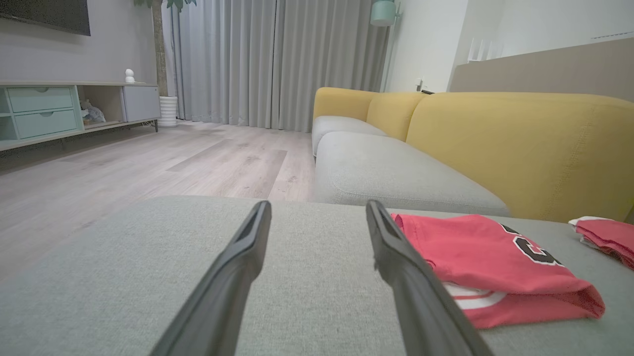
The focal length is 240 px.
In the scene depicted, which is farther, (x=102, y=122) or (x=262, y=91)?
(x=262, y=91)

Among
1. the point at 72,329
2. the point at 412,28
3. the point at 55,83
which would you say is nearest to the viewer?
the point at 72,329

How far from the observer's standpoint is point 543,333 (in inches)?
8.74

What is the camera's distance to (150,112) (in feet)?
7.900

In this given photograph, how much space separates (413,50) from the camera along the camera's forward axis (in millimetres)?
2396

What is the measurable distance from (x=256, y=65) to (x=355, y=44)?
1.412 metres

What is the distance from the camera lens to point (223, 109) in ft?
11.668

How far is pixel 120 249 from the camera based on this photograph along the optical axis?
293 millimetres

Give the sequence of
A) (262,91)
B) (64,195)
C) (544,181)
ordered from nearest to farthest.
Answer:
(544,181), (64,195), (262,91)

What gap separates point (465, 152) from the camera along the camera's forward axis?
3.336 ft

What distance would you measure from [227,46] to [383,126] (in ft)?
8.433

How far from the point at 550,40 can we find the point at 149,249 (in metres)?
1.903

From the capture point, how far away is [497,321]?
8.89 inches

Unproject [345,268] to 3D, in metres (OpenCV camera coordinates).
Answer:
(0.034, 0.095, 0.287)

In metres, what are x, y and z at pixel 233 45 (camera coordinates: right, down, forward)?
(-1.145, -1.969, 3.266)

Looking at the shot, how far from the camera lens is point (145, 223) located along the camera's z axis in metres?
0.357

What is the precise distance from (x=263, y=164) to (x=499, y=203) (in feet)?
5.062

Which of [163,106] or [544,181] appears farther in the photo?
[163,106]

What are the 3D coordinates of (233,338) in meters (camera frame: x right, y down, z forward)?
(-0.023, 0.041, 0.065)

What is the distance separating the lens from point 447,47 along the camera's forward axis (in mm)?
1788

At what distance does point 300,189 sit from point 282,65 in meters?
2.570

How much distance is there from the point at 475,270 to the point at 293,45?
3690 millimetres
